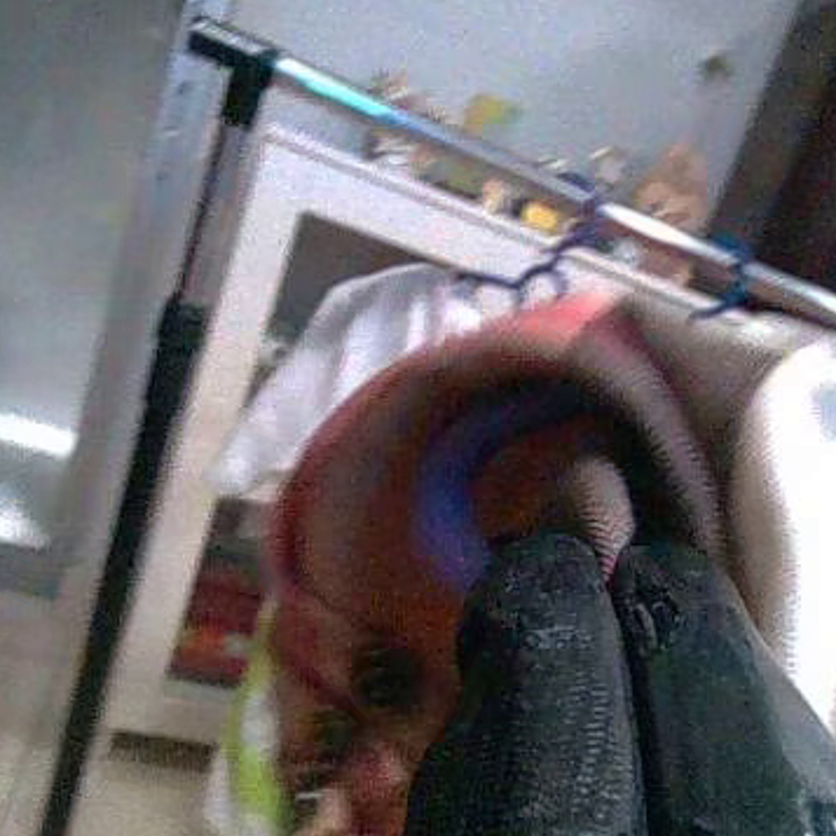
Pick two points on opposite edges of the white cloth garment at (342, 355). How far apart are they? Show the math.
True size ≈ 23.2 cm
Opposite edges: (227, 443), (451, 273)
Apparent size = √((451 - 227)² + (443 - 273)²) = 281 px
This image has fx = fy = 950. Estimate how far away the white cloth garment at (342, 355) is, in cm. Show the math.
Depth = focal length × true size / apparent size = 950 × 23.2 / 281 = 78.4 cm
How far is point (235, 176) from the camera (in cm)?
62.4
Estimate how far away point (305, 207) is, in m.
1.039
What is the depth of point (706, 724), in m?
0.066
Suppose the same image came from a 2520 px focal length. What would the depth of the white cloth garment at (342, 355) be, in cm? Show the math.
Depth = focal length × true size / apparent size = 2520 × 23.2 / 281 = 208.1 cm
